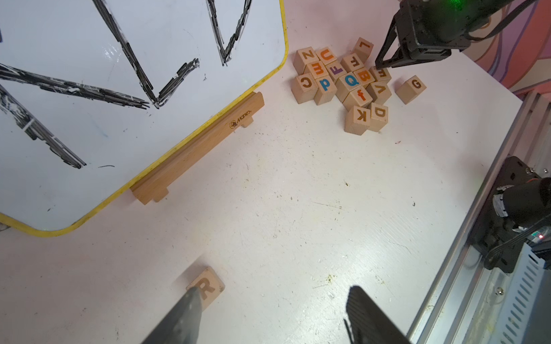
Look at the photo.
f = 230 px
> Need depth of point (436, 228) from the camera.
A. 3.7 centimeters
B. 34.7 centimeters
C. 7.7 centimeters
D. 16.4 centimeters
B.
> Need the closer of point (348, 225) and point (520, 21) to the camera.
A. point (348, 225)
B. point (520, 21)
A.
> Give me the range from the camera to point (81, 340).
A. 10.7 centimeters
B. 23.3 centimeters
B.
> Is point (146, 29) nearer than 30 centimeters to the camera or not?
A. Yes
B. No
A.
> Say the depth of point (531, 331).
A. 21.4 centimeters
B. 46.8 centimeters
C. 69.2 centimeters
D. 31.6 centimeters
D.
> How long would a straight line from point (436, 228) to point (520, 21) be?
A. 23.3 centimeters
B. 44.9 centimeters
B.
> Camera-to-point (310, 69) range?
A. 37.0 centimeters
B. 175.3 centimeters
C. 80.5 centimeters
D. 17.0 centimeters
A.
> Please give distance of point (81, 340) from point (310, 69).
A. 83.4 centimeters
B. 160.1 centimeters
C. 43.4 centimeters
C.
